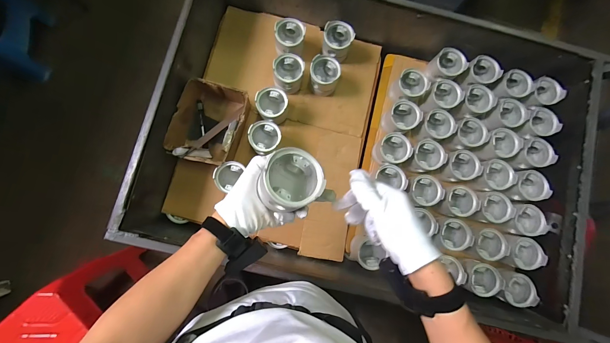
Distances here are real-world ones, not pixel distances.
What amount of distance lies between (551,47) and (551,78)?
92mm

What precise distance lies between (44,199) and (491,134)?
2.046 m

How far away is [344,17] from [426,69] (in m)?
0.295

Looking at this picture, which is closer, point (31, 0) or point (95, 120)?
point (31, 0)

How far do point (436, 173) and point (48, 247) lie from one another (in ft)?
6.436

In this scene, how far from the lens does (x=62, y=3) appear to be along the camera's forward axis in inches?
47.92

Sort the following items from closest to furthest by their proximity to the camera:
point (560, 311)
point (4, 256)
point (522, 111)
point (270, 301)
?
point (270, 301)
point (560, 311)
point (522, 111)
point (4, 256)

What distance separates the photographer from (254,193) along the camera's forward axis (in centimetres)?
40.8

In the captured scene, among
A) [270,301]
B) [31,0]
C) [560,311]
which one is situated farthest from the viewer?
[31,0]

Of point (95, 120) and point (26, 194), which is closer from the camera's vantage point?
point (26, 194)

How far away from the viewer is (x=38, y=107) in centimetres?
127.7

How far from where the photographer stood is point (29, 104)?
1.245 metres

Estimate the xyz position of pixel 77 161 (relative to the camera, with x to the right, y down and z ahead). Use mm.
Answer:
(-1315, -57, 1481)

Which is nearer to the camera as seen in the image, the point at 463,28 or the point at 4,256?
the point at 463,28

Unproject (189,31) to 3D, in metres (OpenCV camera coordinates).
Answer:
(-0.293, -0.356, 0.649)

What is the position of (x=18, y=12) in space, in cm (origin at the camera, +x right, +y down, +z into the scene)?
(-124.0, -69.1, 111.1)

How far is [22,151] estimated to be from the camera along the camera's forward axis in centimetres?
126.9

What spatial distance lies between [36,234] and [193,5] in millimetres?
1570

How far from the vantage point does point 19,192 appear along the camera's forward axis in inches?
50.60

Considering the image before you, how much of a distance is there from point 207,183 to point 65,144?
4.112 feet

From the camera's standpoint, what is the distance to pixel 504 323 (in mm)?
581

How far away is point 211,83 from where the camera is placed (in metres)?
0.677

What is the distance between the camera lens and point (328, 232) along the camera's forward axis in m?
0.739
